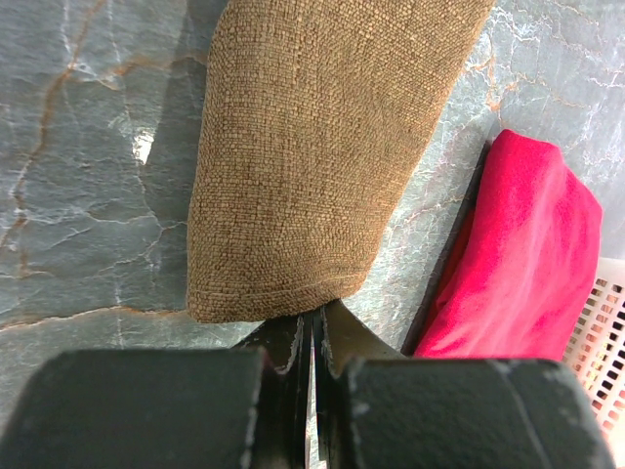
In camera coordinates, the point at (x=332, y=54) has a depth of 8.9 cm.
The distance of the point at (x=453, y=321) from the point at (x=163, y=202) is about 16.1 cm.
Of the point at (x=207, y=124) and the point at (x=601, y=264), the one in front from the camera's view is the point at (x=207, y=124).
